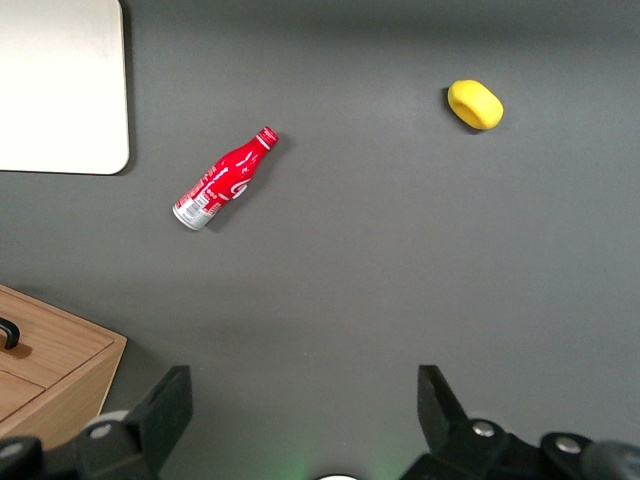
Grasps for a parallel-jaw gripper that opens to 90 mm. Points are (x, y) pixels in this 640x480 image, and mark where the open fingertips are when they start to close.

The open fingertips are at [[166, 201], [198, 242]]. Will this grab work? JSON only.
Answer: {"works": false, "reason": "slips"}

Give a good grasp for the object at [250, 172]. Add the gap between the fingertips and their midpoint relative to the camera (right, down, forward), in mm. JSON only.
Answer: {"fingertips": [[212, 160], [248, 196]], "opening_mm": 75, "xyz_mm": [-140, -94, 577]}

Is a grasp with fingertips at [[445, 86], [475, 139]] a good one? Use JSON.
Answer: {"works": false, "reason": "slips"}

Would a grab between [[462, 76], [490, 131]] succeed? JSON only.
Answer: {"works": true}

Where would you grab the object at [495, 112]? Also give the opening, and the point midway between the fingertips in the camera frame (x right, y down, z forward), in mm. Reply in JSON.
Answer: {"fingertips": [[458, 133], [487, 77]], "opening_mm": 89, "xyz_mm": [217, -198, 563]}

